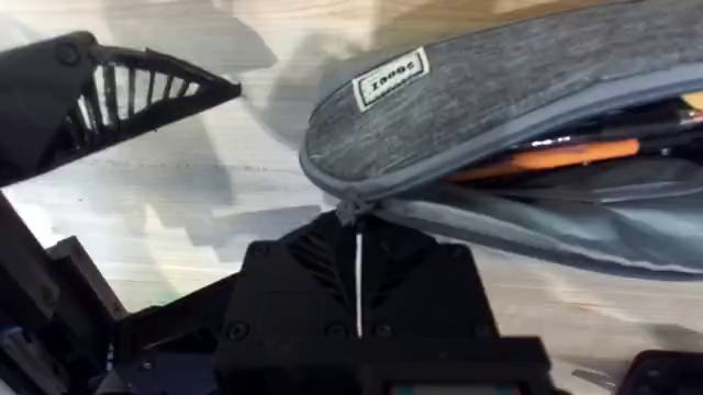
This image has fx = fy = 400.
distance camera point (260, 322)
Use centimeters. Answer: 11.5 centimetres.
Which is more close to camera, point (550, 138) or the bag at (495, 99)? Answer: The bag at (495, 99).
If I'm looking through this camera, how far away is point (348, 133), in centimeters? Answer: 18.5 centimetres.
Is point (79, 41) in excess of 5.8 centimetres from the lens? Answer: Yes.
